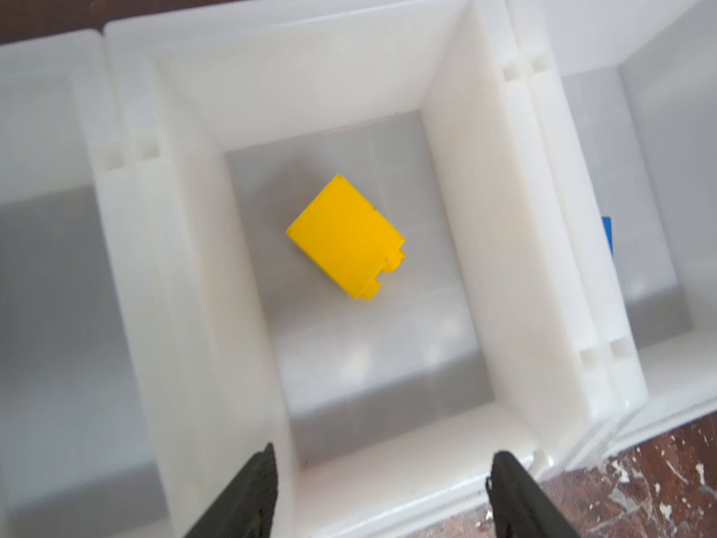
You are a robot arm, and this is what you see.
The vector from the surface at 303,440 to the surface at 599,388 has a length of 5.0 in.
Comparing the surface at 33,319 and the surface at 560,157, the more distant object is the surface at 33,319.
The surface at 599,388 appears at a camera distance of 4.4 in.
